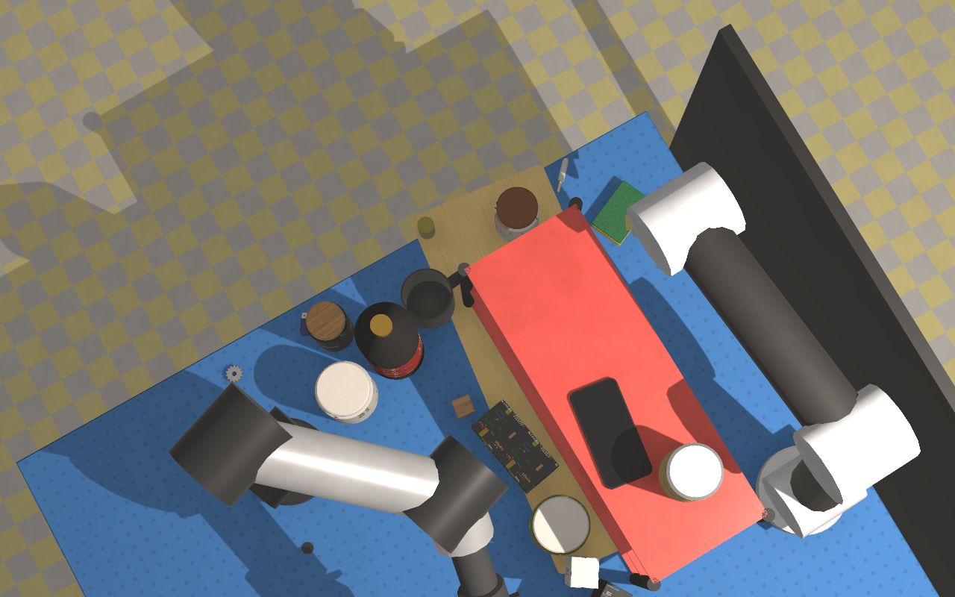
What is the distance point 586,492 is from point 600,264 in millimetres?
419

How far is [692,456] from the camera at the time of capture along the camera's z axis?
200.7cm

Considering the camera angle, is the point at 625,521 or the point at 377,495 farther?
the point at 625,521

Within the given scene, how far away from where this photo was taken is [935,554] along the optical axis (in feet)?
8.94

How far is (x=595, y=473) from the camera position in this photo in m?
2.12

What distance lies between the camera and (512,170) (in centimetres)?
311.0

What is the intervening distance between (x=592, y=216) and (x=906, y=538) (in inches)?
35.97

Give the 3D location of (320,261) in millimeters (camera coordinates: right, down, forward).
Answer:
(-311, -73, 3088)

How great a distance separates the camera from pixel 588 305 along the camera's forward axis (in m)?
2.15

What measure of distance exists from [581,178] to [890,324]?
536 mm

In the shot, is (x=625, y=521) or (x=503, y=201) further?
(x=503, y=201)

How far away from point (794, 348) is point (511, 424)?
22.60 inches

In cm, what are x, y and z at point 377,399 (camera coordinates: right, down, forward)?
(-15.5, 15.7, 242.7)

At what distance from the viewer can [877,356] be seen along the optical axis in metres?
2.41

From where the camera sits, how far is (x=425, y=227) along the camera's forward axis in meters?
2.42

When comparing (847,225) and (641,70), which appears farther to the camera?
(641,70)

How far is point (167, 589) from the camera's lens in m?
2.40

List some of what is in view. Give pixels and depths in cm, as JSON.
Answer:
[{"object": "jar", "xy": [559, 524], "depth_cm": 226.4}, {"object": "box", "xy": [582, 572], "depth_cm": 218.7}]
